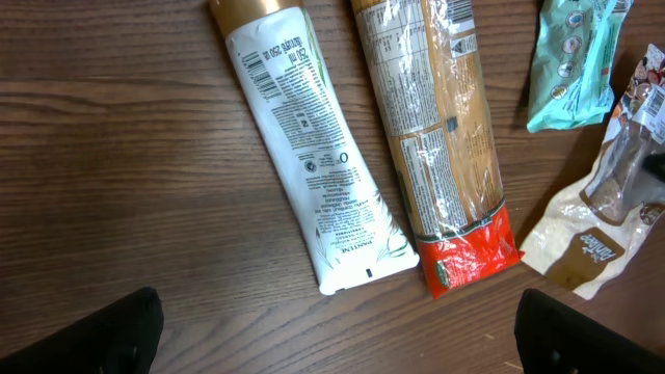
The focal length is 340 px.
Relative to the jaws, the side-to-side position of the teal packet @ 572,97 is 19.1cm to the right.
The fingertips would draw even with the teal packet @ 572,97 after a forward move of 20.2cm.
